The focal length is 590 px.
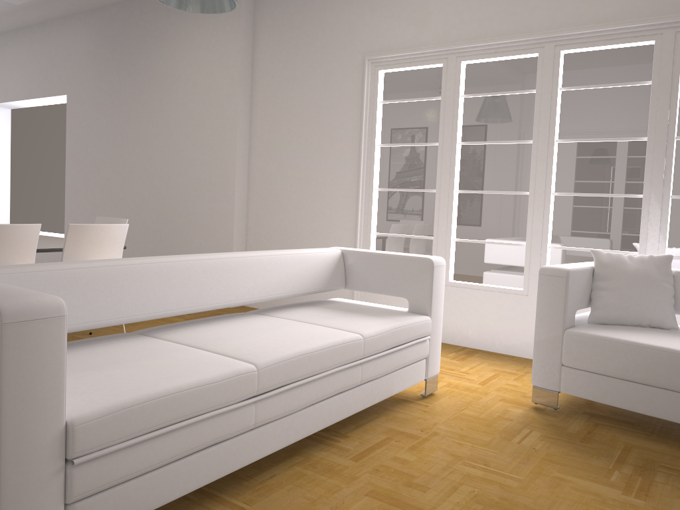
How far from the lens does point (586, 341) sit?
127 inches

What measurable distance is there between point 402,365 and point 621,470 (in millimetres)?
1144

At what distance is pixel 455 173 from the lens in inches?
195

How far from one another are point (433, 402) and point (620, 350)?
3.49 feet

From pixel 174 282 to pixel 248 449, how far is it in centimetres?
85

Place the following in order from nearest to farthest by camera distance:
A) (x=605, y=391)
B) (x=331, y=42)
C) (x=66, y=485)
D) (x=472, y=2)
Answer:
(x=66, y=485), (x=605, y=391), (x=472, y=2), (x=331, y=42)

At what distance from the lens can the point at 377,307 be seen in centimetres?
365

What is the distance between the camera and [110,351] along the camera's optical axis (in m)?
2.29

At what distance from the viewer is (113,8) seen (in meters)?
7.28

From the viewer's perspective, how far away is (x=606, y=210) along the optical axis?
14.2 ft

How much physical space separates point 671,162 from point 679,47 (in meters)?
0.78

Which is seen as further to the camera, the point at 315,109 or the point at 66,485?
the point at 315,109

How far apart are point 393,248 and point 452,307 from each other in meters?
0.78

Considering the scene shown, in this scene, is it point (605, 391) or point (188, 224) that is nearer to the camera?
point (605, 391)

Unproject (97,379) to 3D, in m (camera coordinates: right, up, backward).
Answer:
(-0.80, -0.45, -1.95)

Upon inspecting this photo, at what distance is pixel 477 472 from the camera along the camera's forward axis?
257cm

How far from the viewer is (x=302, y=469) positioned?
2522 millimetres

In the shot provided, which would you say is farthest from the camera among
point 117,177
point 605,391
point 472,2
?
point 117,177

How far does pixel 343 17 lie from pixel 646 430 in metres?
4.25

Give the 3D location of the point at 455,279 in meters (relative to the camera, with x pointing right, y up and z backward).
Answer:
(0.99, -0.31, -5.02)

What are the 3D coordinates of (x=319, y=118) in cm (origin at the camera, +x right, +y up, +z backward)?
(-20, 121, -575)

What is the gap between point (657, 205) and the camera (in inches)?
161

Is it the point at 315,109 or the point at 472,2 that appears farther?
the point at 315,109
